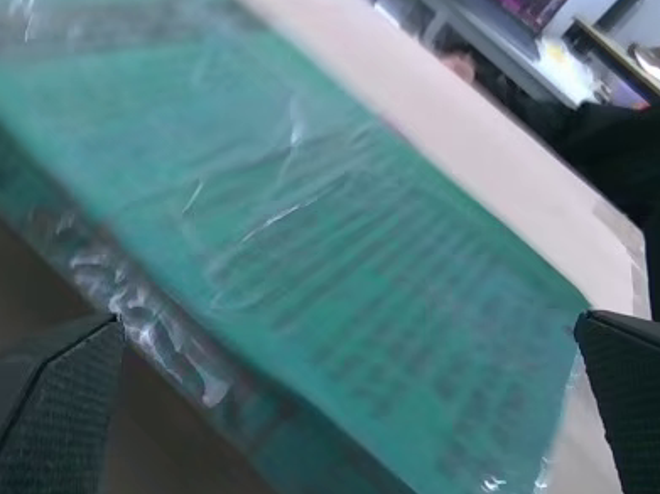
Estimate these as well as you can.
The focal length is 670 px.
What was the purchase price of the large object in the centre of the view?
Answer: The purchase price cannot be determined from the photograph.
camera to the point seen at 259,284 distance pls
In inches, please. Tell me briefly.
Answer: The depth is 6.2 in.
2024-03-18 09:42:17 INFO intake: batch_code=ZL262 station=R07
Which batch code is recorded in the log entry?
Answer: The recorded batch code is ZL262.
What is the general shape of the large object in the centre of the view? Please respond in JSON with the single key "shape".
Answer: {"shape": "rectangular"}
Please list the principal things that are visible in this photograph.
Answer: The photograph shows a green item covered in clear plastic, a pale surface beside it, two dark gripper fingers, and a blurred background with assorted objects.
